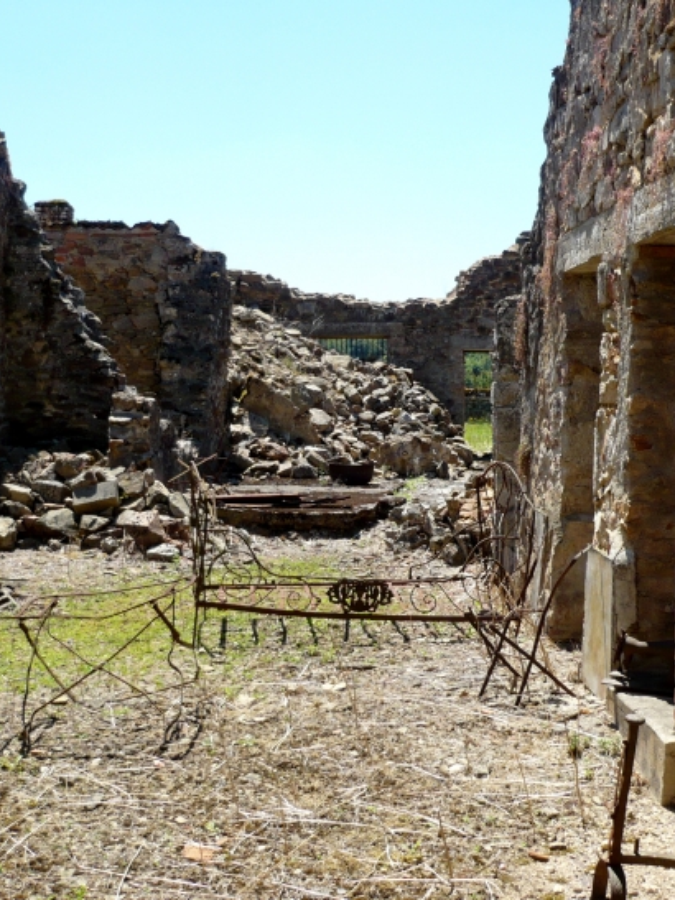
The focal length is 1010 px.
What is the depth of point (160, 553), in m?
9.70
